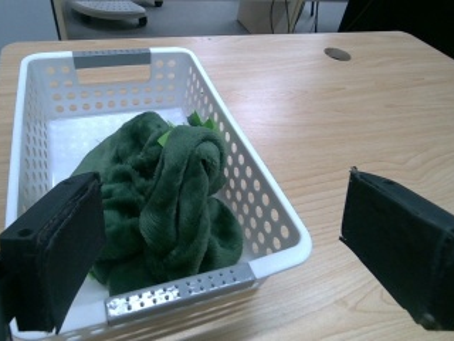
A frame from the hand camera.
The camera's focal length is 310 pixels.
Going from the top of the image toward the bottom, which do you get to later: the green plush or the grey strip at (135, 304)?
The grey strip.
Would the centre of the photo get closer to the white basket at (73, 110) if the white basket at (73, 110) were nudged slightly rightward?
Yes.
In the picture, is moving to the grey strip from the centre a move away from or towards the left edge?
Towards.
